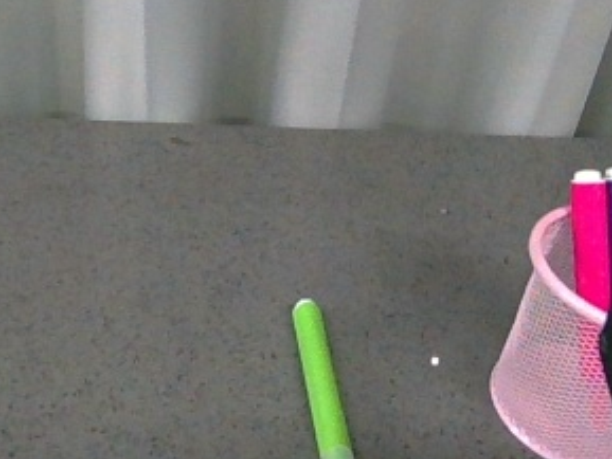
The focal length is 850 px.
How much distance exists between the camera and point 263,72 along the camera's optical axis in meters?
0.653

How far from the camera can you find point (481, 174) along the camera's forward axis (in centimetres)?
63.4

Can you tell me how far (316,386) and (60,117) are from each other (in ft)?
1.138

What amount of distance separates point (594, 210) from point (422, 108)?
0.339 m

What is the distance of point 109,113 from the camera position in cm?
62.6

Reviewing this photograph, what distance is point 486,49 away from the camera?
2.202 ft

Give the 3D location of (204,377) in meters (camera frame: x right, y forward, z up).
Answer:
(-0.053, 0.444, -0.076)

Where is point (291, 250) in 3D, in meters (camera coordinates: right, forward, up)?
(-0.010, 0.534, -0.013)

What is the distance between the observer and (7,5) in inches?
23.10

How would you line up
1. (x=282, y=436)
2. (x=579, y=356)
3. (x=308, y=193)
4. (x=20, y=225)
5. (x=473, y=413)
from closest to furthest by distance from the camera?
(x=579, y=356) < (x=282, y=436) < (x=473, y=413) < (x=20, y=225) < (x=308, y=193)

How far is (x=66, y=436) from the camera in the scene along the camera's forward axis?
0.403 m

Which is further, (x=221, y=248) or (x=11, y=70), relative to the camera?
(x=11, y=70)

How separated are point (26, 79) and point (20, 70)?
1.2cm

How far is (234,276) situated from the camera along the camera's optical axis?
50.9 centimetres

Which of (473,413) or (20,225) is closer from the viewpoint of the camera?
(473,413)

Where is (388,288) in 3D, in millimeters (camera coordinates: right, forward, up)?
(47, 520, -34)

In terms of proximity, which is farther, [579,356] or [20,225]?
[20,225]

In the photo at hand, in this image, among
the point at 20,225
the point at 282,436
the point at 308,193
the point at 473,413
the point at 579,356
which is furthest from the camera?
the point at 308,193

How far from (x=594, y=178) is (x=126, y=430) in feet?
0.812

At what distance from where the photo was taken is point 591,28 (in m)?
0.637

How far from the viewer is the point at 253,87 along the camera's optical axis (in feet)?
2.177

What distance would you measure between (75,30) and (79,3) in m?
0.026

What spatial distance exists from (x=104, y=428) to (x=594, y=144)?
45.7 centimetres
